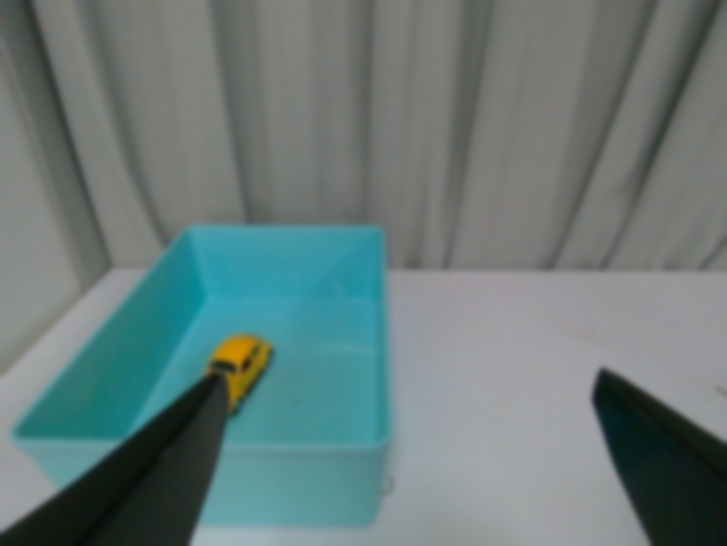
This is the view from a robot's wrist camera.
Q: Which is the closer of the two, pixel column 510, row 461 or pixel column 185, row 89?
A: pixel column 510, row 461
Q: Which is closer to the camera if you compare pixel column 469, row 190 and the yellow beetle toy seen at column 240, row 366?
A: the yellow beetle toy seen at column 240, row 366
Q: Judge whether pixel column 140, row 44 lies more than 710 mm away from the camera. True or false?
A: false
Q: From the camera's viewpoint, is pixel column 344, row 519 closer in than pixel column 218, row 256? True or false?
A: true
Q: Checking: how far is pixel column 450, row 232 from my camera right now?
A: 609 mm
